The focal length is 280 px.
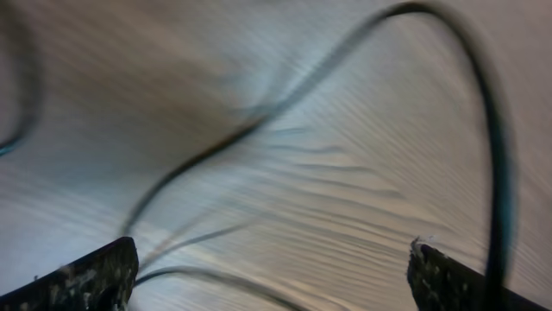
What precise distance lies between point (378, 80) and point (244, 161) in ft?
0.376

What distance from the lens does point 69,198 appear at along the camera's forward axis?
0.179m

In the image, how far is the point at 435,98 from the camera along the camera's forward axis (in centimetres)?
22.4

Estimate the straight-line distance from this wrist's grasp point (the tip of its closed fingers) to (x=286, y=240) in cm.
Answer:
14.4

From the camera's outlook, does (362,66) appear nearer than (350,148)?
Yes

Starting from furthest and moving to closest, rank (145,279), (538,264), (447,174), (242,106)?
(538,264), (447,174), (145,279), (242,106)

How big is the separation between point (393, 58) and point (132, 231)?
22.5 cm

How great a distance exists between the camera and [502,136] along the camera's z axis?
25.8 cm

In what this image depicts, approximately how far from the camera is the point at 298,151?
0.209 metres

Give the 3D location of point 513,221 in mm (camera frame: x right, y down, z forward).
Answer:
(260, 72, 305)

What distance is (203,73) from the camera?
0.174 meters

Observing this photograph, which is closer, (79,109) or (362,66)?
(79,109)

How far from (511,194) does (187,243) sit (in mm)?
322

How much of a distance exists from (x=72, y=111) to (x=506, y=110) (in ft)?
1.107

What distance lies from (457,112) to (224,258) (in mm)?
228

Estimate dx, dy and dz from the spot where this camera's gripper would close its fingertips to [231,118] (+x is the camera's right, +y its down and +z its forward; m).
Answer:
(-0.029, -0.059, 0.093)

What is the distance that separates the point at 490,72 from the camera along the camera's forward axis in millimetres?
230

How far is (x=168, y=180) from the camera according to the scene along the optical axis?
0.191 meters

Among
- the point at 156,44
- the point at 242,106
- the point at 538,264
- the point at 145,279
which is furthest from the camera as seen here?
the point at 538,264

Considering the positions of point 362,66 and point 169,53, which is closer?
point 169,53

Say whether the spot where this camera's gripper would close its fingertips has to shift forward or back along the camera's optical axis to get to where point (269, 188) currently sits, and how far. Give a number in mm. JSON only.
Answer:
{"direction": "forward", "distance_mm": 118}

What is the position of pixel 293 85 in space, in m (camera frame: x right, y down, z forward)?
(0.011, -0.048, 0.191)

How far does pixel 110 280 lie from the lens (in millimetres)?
81

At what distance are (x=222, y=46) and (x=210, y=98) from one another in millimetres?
33

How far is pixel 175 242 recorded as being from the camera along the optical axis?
8.20 inches

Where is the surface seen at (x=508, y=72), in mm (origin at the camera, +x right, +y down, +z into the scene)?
(196, -71, 234)

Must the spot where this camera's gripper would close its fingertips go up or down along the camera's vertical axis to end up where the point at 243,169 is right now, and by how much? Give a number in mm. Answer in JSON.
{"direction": "up", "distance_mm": 24}
